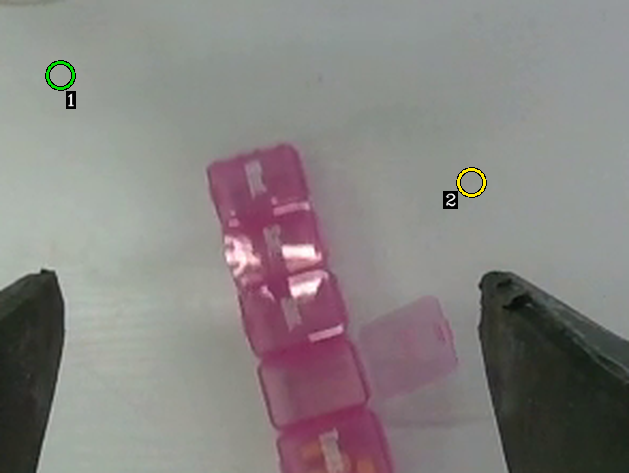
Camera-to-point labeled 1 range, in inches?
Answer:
Roughly 15.3 inches
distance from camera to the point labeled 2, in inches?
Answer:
Roughly 14.4 inches
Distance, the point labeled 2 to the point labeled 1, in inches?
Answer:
Roughly 7.8 inches
